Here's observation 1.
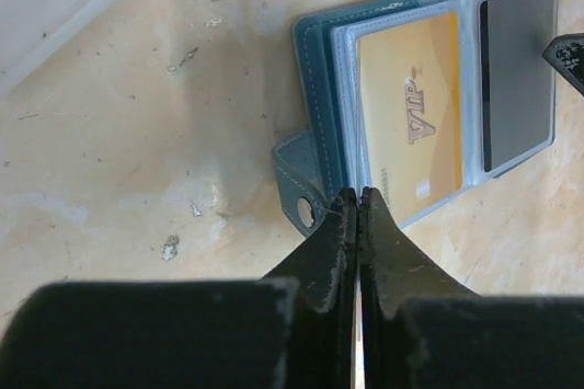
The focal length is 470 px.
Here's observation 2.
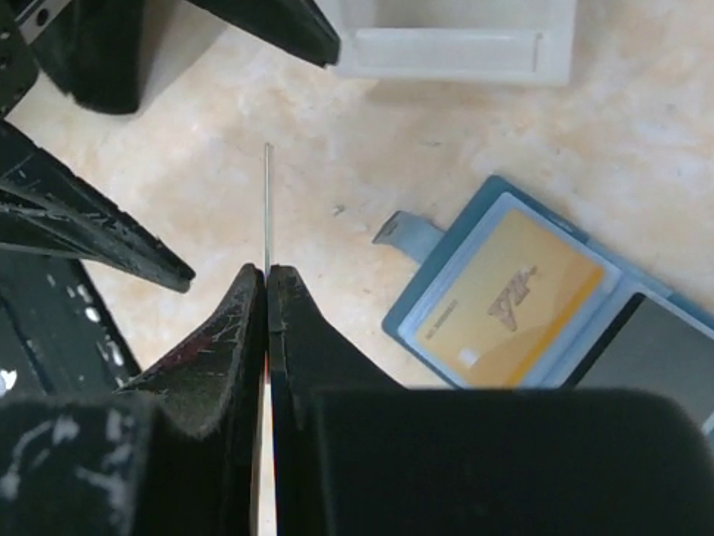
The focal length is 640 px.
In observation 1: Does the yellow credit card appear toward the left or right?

Right

